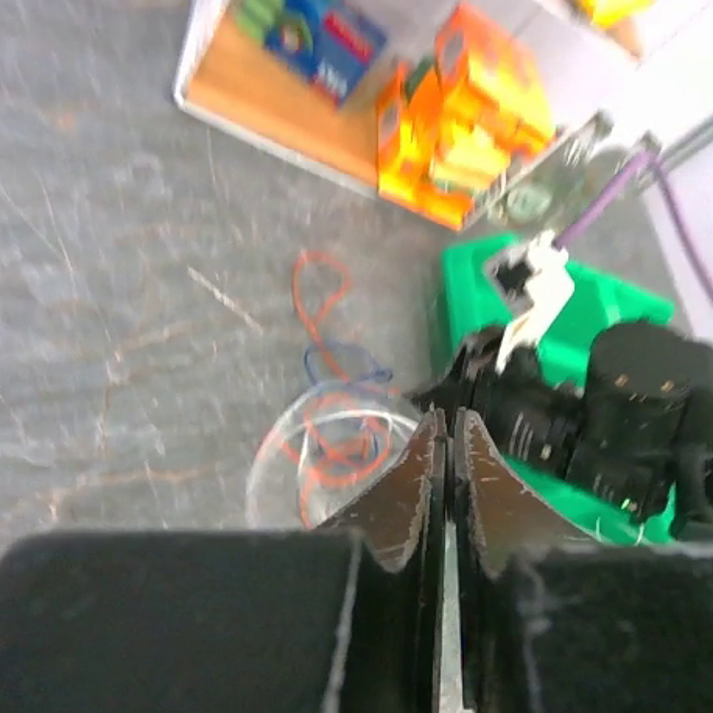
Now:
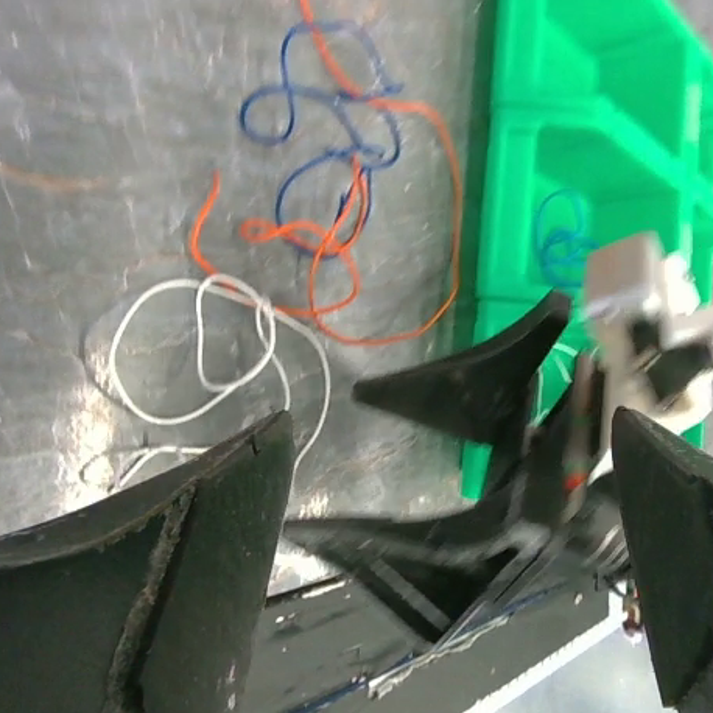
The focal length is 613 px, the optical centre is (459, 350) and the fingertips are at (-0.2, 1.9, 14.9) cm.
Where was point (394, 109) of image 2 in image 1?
[385, 383]
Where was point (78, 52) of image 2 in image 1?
[188, 399]
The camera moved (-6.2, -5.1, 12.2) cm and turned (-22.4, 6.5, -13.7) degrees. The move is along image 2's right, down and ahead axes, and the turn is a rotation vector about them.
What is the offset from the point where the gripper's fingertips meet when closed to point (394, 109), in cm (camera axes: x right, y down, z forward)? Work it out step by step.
Match in image 1: (385, 383)
Lens distortion: small
With the camera's turn undone = (385, 383) rotated by (22.4, -6.5, 13.7) degrees = (330, 105)
Parallax in x = 330 - 394 = -64 px
Pixels from centre = 330 - 459 = -129 px
Depth = (focal length * move right - pixels from centre * move ahead) / parallax = (613 * (-6.2) - (-129) * 12.2) / (-64) = (-3800.6 - (-1573.8)) / (-64) = -2226.8 / (-64) = 34.8 cm
Right of the camera = (x - centre x) * depth / focal length = (394 - 459) * 34.8 / 613 = -3.7 cm
Down from the camera = (y - centre y) * depth / focal length = (109 - 350) * 34.8 / 613 = -13.7 cm
Offset = (right, down, depth) - fingertips = (-3.7, -13.7, 34.8) - (-0.2, 1.9, 14.9) = (-3.5, -15.6, 19.9) cm
Between the fingers? no
